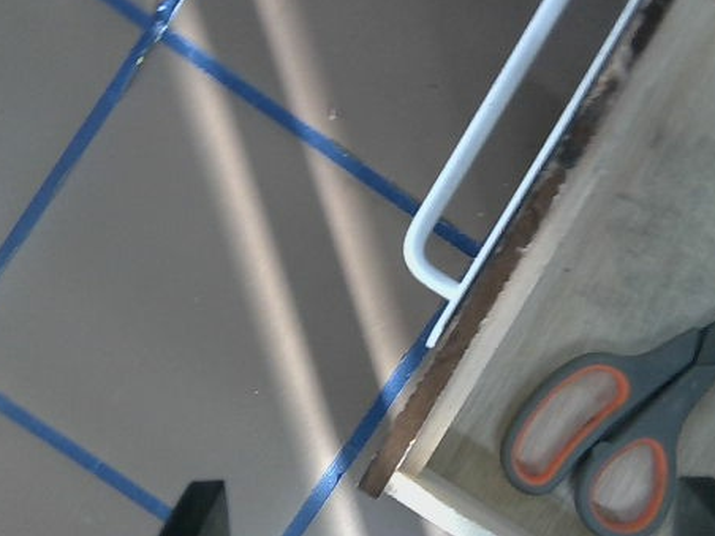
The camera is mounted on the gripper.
What's the depth of the spot at pixel column 146, row 24 in this frame?
A: 41.5cm
B: 28.4cm
Answer: A
In three-dimensional space, how far apart are the spot at pixel column 146, row 24 and the spot at pixel column 8, row 468?
A: 100.3cm
B: 50.7cm
C: 25.6cm
Answer: C
Please estimate how far the spot at pixel column 473, row 226 lies from the spot at pixel column 563, row 62.
A: 10.2cm
B: 16.8cm
C: 6.3cm
Answer: A
Distance of the spot at pixel column 476, row 173 from the lens?
A: 40.8cm
B: 79.7cm
C: 155.8cm
Answer: A
How far is the spot at pixel column 225, row 394 to the spot at pixel column 476, row 173?
A: 18.5cm
B: 9.9cm
C: 5.3cm
Answer: A
Range to the spot at pixel column 225, row 394?
A: 41.2cm
B: 73.6cm
Answer: A
What's the range from the camera to the spot at pixel column 462, row 411?
A: 21.8cm
B: 113.5cm
C: 37.8cm
D: 65.5cm
Answer: C
